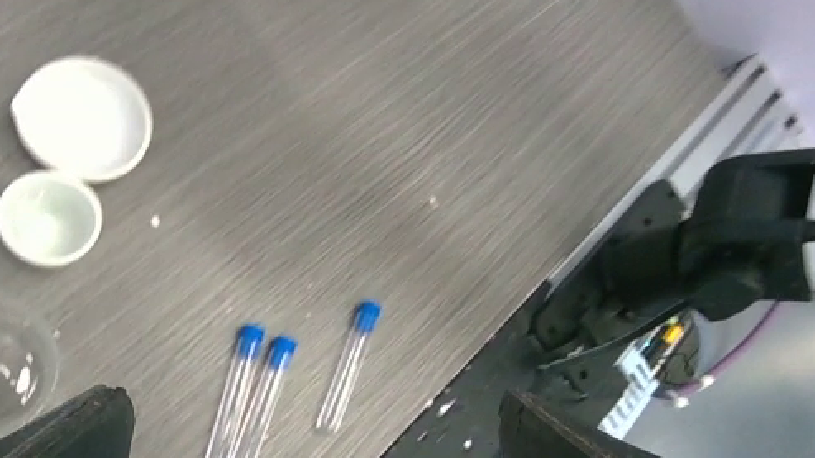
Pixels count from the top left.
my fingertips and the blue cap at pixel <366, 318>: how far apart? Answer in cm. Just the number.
25

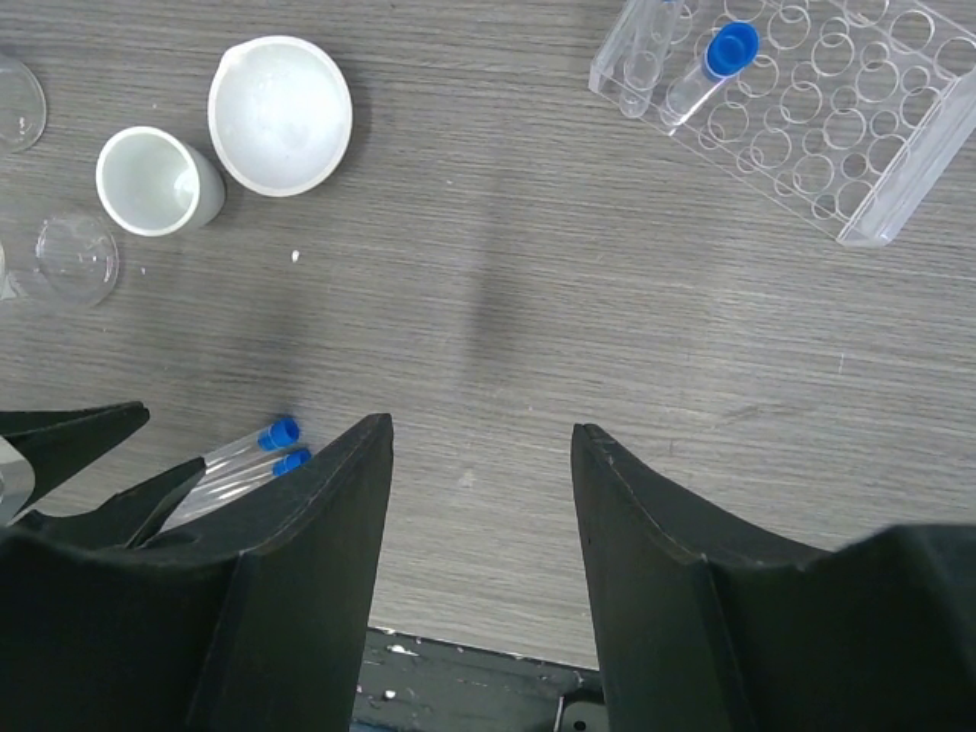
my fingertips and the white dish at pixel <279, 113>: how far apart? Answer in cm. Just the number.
19

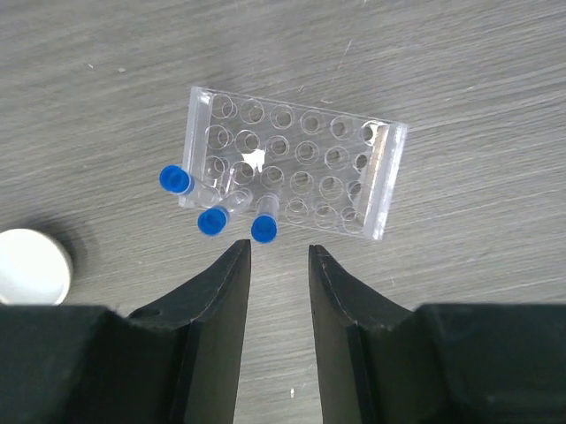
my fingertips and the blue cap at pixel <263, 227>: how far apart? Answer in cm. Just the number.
2

